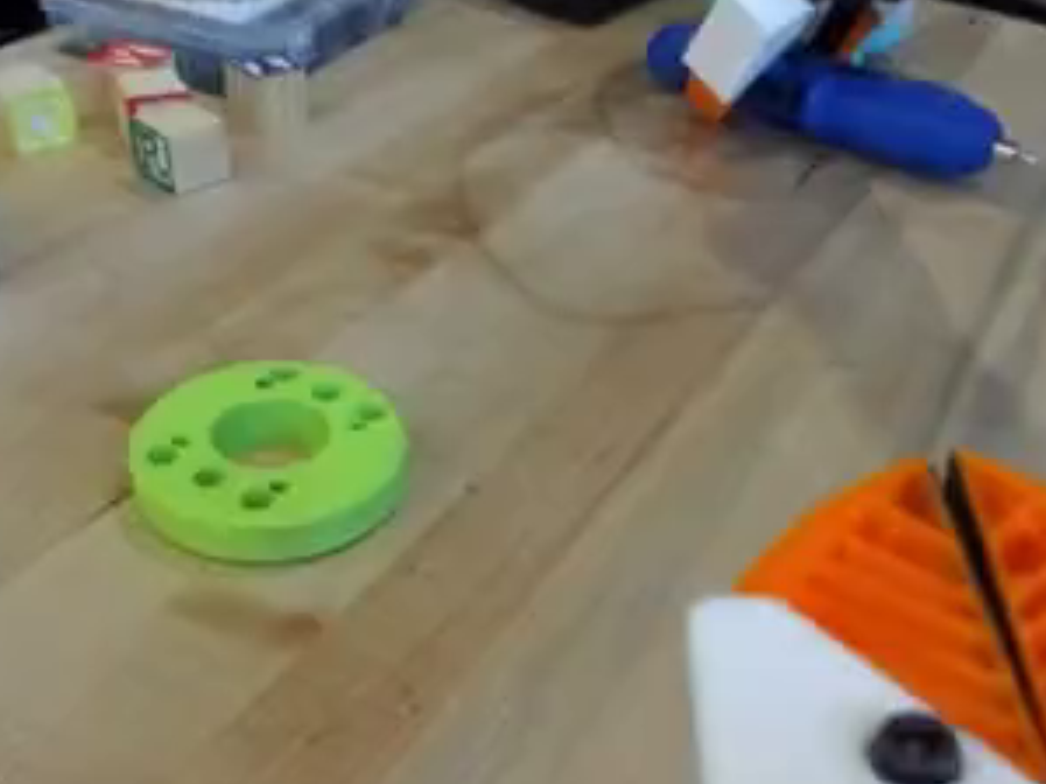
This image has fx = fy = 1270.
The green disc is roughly 8.5 centimeters across.
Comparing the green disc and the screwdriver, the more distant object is the screwdriver.
